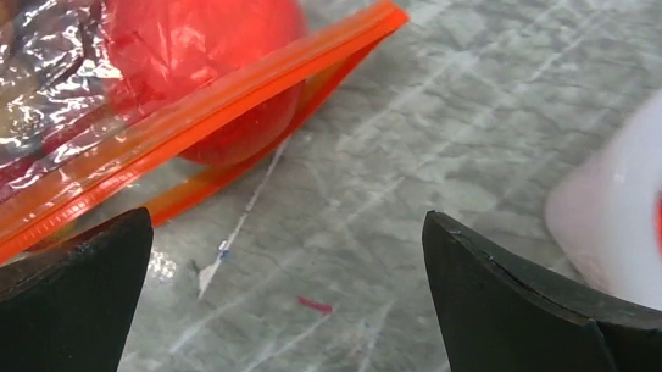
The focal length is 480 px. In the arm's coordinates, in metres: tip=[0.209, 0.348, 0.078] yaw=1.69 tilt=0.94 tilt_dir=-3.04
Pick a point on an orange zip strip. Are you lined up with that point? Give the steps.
Orange zip strip: at (326, 48)
Spot straight below the gripper: (287, 216)
Error right in the image ≈ 0.013 m
Error up in the image ≈ 0.059 m
Image right, in the arm's axes = (cos(yaw), sin(yaw)) = (cos(1.69), sin(1.69)) = (-0.119, 0.993)
Image up, in the arm's axes = (-sin(yaw), cos(yaw)) = (-0.993, -0.119)
Move = error right × image right + error up × image up = 0.013 × (-0.119, 0.993) + 0.059 × (-0.993, -0.119) = (-0.060, 0.006) m
Target = tip + move = (0.209, 0.348) + (-0.060, 0.006) = (0.149, 0.354) m
Distance to move = √((-0.060)² + 0.006²) = 0.060 m
Lined up (within 0.02 m)? 0.060 ≥ 0.02, so no
